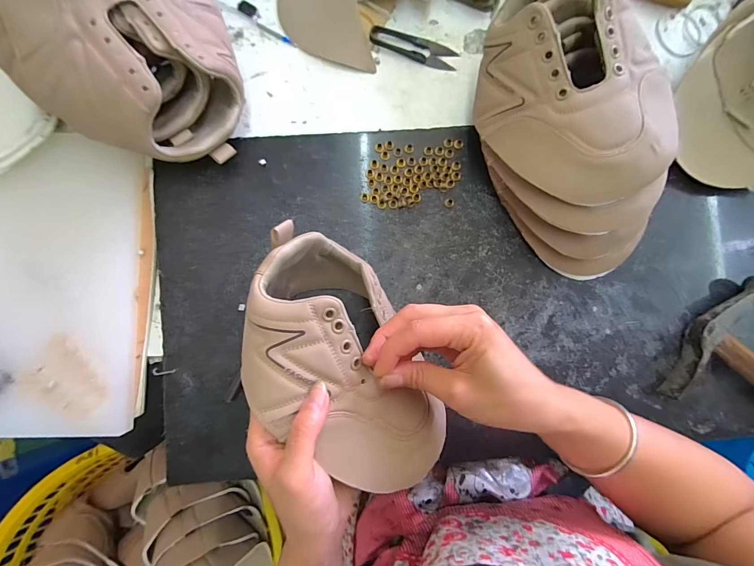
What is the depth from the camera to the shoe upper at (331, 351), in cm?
28.2
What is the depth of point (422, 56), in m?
0.398
